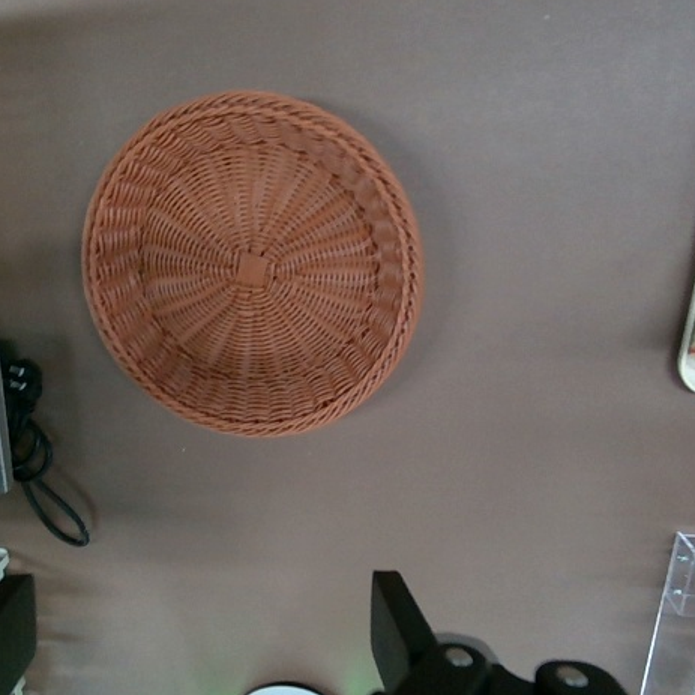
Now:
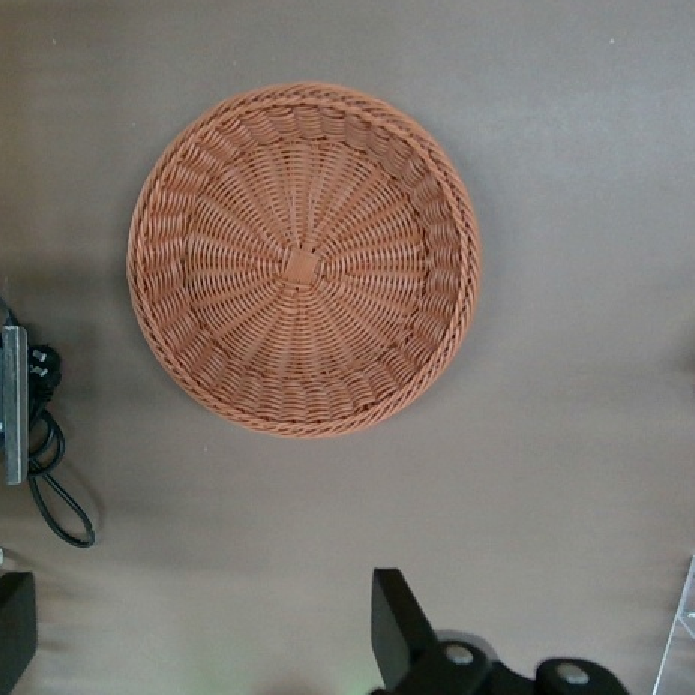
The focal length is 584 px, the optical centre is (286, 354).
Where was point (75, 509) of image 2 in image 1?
[68, 511]
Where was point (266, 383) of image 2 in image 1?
[231, 385]
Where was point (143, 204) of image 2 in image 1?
[91, 223]
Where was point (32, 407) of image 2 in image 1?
[16, 419]
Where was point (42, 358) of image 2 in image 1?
[21, 372]
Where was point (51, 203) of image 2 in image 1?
[14, 225]
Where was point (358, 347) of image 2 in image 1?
[316, 344]
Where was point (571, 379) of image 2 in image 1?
[535, 363]
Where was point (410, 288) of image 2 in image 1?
[362, 284]
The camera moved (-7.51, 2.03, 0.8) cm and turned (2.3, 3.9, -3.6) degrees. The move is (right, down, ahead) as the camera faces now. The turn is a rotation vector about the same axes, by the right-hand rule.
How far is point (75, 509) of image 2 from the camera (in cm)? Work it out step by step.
Same point in image 1: (68, 511)
Lens distortion: small
Without the rotation = (68, 511) rotated by (-2.3, -3.9, 3.6) degrees = (8, 525)
Parallax in x = 8 - 75 = -67 px
Pixels from centre = 8 - 286 = -278 px
Depth = (focal length × move right - pixels from centre × move ahead) / parallax = (584 × (-7.51) - (-278) × 0.8) / (-67) = (-4385.84 - (-222.4)) / (-67) = -4163.44 / (-67) = 62.1 cm
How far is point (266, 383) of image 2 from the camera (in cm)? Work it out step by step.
Same point in image 1: (231, 385)
Lens distortion: small
Without the rotation = (231, 385) rotated by (-2.3, -3.9, 3.6) degrees = (188, 404)
Parallax in x = 188 - 266 = -78 px
Pixels from centre = 188 - 286 = -98 px
Depth = (focal length × move right - pixels from centre × move ahead) / parallax = (584 × (-7.51) - (-98) × 0.8) / (-78) = (-4385.84 - (-78.4)) / (-78) = -4307.44 / (-78) = 55.2 cm
